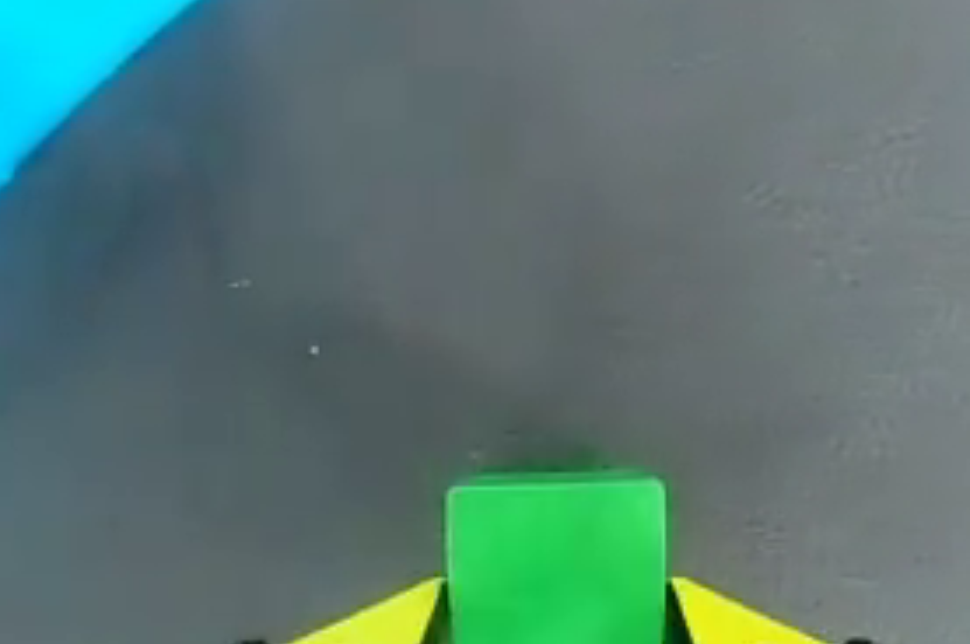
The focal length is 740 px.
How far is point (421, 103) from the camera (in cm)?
13.5
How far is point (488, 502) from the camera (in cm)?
9.4
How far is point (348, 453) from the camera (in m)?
0.126
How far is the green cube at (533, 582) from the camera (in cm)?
9.9
